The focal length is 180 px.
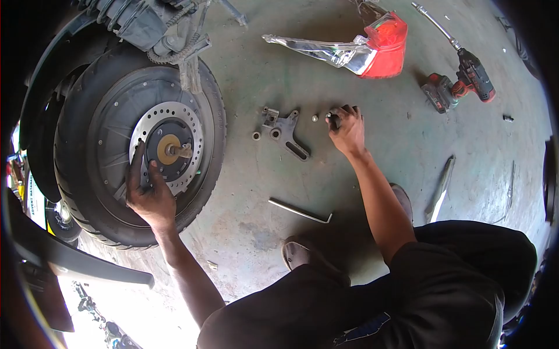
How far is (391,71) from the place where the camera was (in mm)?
330

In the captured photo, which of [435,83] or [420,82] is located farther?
[420,82]

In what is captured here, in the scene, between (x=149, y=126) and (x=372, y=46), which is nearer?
(x=149, y=126)

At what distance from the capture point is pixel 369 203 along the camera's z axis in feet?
1.10

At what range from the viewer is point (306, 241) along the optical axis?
1.607 feet

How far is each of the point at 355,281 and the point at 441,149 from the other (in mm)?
495

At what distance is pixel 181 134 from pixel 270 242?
15.18 inches

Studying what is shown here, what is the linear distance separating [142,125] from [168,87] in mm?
120

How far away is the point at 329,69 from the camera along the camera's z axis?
1.333ft

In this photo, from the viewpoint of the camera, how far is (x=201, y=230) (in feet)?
1.84

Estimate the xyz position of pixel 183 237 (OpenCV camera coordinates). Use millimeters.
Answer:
(-370, 214, 578)

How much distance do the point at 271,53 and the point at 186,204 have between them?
47.3 centimetres

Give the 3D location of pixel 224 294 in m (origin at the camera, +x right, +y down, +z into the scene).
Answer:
(-0.229, 0.455, 0.585)

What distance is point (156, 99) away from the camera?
0.817 feet

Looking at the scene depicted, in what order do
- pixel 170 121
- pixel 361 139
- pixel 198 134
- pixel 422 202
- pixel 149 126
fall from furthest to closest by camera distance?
pixel 422 202
pixel 361 139
pixel 198 134
pixel 170 121
pixel 149 126

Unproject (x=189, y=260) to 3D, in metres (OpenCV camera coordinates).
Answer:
(-0.167, 0.145, 0.270)

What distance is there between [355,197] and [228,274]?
501 millimetres

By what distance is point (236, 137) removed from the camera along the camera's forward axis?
0.49 metres

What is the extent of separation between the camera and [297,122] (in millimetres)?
451

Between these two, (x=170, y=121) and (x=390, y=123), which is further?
(x=390, y=123)

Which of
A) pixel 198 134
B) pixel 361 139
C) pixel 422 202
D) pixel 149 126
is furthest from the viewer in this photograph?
pixel 422 202

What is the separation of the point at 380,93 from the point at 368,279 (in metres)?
0.57

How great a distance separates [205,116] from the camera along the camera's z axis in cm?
38.7
